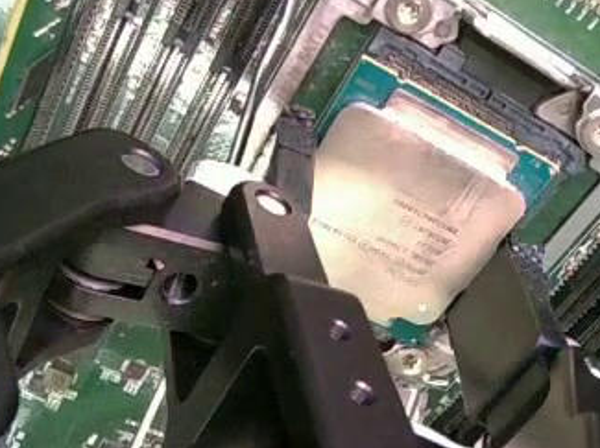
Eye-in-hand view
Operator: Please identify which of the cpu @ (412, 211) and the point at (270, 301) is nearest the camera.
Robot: the point at (270, 301)
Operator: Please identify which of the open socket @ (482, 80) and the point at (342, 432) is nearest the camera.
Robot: the point at (342, 432)
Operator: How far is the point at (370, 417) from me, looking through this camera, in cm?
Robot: around 7.3 centimeters
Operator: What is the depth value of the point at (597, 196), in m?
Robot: around 0.155 meters
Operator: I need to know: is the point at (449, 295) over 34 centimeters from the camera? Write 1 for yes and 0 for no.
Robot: 0
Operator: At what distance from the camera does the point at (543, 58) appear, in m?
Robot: around 0.137 meters
